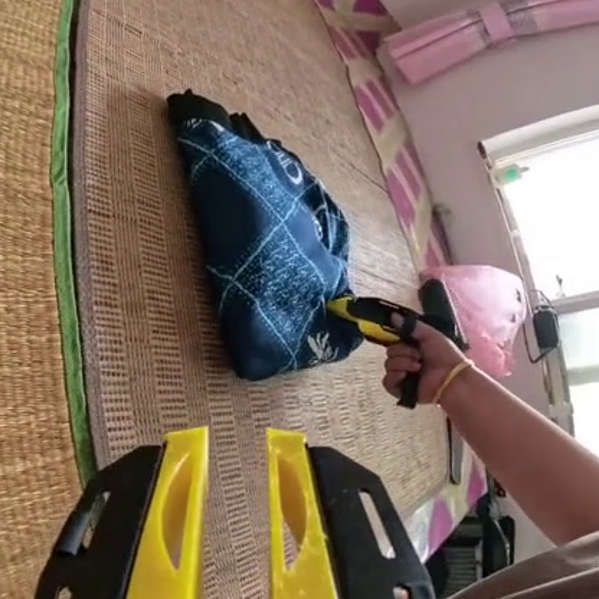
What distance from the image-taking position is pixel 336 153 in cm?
105.0

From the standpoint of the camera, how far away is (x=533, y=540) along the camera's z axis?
1.469 metres

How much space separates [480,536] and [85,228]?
177.1 cm

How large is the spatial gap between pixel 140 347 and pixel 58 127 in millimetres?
260

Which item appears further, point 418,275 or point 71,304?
point 418,275

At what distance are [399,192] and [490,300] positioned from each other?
0.481 meters

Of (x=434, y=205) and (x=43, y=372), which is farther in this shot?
(x=434, y=205)

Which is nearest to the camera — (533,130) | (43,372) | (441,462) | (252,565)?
(43,372)

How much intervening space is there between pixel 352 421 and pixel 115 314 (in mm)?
467

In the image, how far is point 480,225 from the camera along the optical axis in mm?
1844

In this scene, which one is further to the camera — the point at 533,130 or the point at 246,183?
the point at 533,130

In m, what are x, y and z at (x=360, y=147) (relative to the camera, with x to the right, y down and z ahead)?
(0.190, -0.469, 1.247)

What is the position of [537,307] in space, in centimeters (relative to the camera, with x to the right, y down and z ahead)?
(105.7, -2.6, 169.6)

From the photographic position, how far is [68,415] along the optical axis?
29.8 centimetres

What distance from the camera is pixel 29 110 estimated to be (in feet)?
1.182

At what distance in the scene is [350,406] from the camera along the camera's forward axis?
27.75 inches

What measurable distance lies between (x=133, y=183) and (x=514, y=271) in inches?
68.51

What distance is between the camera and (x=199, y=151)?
0.513 metres

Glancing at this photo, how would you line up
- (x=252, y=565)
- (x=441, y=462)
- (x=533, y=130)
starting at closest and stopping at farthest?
(x=252, y=565)
(x=441, y=462)
(x=533, y=130)

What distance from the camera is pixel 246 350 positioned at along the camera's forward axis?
461 millimetres

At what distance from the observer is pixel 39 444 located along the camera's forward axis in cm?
26.8

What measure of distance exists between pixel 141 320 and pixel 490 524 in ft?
5.408

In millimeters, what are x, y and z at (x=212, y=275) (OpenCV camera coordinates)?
(-102, -31, 487)
